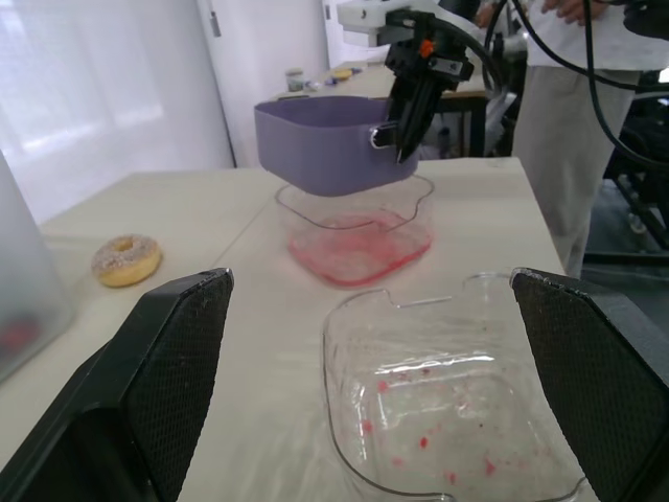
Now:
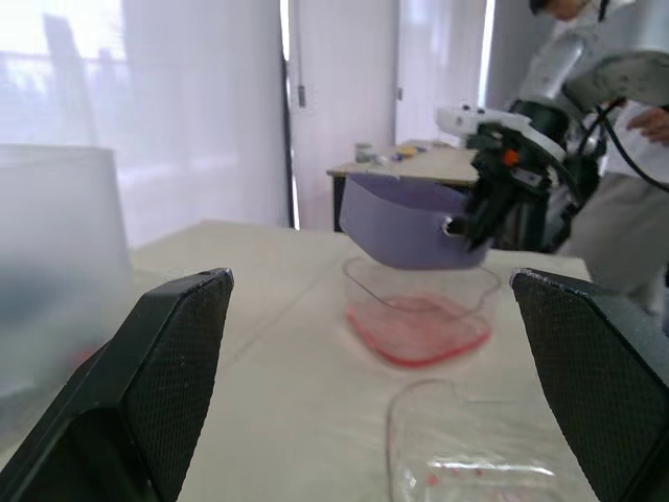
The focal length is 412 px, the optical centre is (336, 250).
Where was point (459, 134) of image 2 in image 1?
[367, 30]
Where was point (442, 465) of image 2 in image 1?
[390, 371]
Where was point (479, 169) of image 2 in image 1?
[394, 69]
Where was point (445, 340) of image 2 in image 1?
[386, 254]
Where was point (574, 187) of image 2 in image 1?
[490, 73]
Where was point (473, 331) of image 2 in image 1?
[413, 241]
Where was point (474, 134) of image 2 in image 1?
[382, 26]
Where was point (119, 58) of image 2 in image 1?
out of view
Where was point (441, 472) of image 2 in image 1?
[390, 377]
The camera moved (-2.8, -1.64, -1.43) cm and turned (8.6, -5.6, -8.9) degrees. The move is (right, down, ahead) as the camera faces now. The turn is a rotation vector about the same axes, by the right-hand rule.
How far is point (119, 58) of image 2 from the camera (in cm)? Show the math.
Same point in image 1: out of view, so can't triangulate
Depth ≈ 86.0 cm
